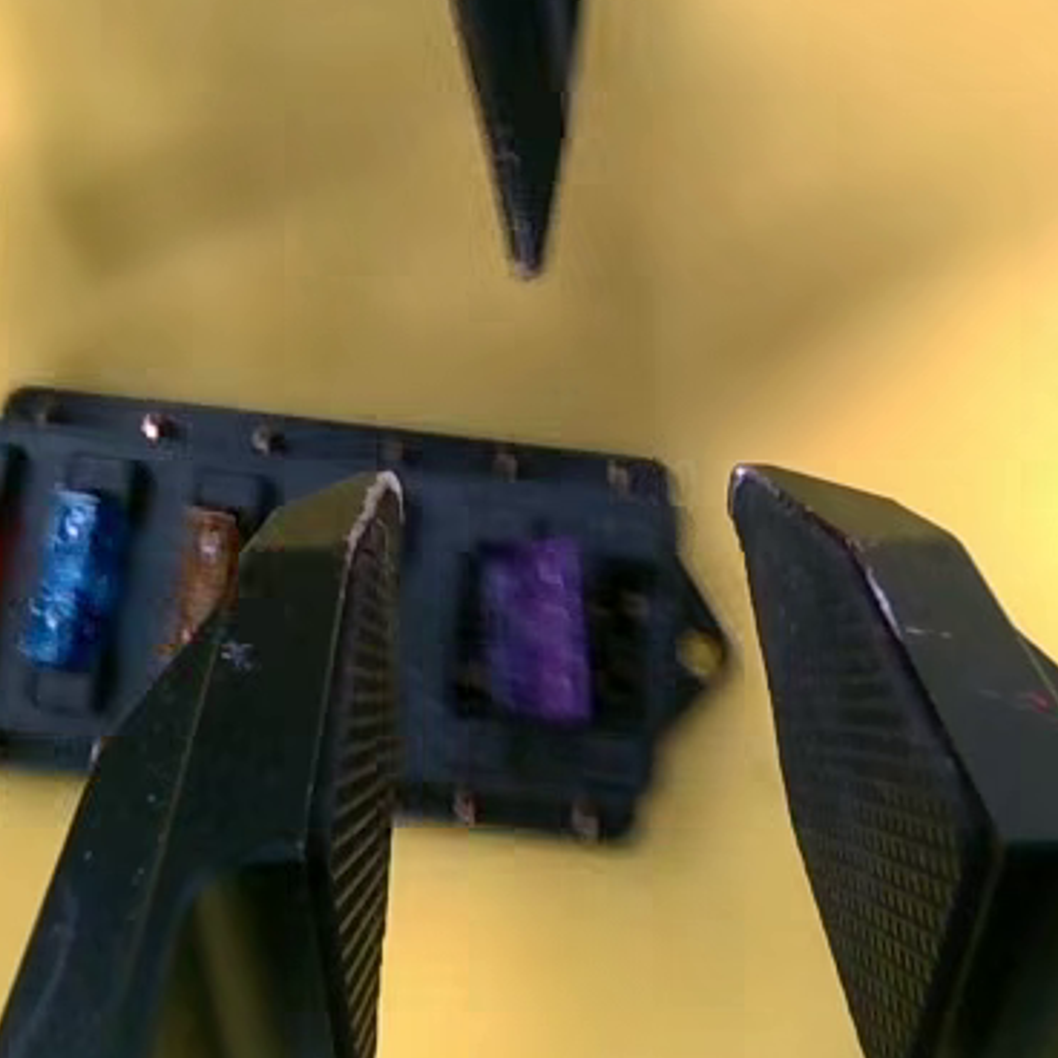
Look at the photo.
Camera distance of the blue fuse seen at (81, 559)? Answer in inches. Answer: approx. 5.4 in
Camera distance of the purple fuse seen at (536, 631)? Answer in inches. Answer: approx. 5.3 in
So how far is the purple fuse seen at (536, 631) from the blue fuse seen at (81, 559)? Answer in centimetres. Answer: approx. 5.6 cm
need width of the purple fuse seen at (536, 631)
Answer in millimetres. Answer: approx. 12 mm
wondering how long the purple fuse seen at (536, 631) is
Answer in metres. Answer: approx. 0.020 m
